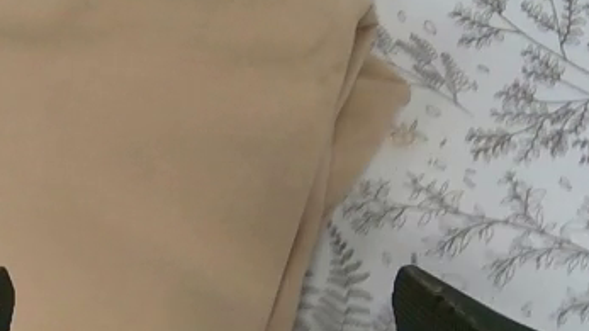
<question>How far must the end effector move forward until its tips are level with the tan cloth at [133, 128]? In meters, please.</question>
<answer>0.138 metres</answer>
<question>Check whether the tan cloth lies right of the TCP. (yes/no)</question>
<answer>no</answer>
